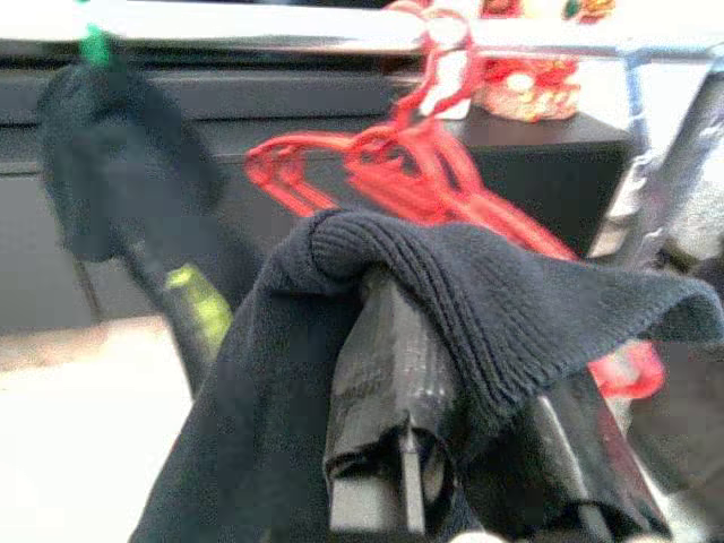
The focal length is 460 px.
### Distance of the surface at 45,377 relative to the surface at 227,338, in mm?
1154 mm.

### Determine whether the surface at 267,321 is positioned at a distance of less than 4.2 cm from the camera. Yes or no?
No.

